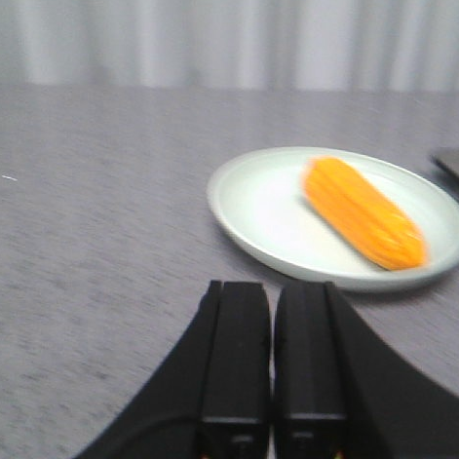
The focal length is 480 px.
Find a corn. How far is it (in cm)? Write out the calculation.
Location: (370, 222)
Opposite edges: (344, 238), (382, 195)
Size in the image = sqrt((382 - 344)**2 + (238 - 195)**2) = 57 px
True size ~ 4.3 cm
Depth = focal length * true size / size in the image = 480 * 4.3 / 57 = 36.2 cm
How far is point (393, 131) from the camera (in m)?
0.622
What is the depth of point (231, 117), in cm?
61.2
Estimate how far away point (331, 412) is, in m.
0.077
